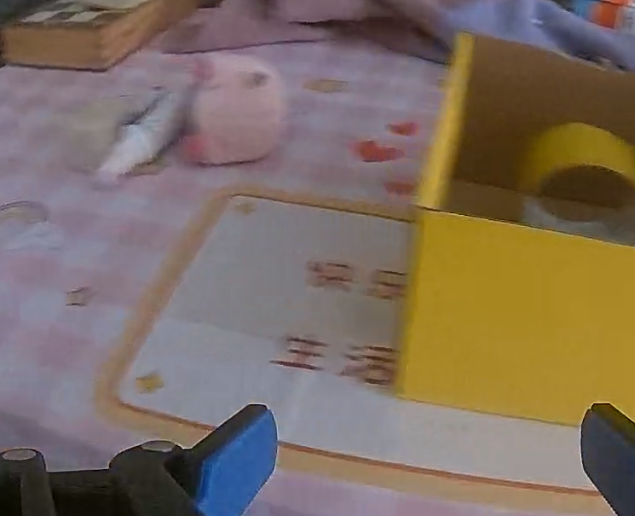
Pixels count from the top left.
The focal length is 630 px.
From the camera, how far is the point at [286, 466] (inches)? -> Approx. 11.4 in
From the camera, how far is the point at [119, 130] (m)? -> Approx. 0.471 m
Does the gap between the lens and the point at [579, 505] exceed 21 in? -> Nope
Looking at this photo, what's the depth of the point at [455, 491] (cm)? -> Approx. 27.6 cm
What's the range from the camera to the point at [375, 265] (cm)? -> Approx. 39.7 cm
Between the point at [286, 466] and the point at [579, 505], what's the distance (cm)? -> Approx. 14.0 cm
